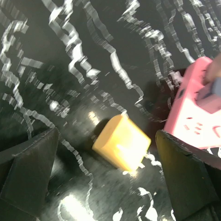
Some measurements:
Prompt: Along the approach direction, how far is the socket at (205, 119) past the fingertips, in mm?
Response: 56 mm

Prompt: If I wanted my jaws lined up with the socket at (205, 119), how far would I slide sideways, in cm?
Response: Right: 12.2 cm

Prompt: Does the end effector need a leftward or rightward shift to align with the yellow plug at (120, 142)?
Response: Right

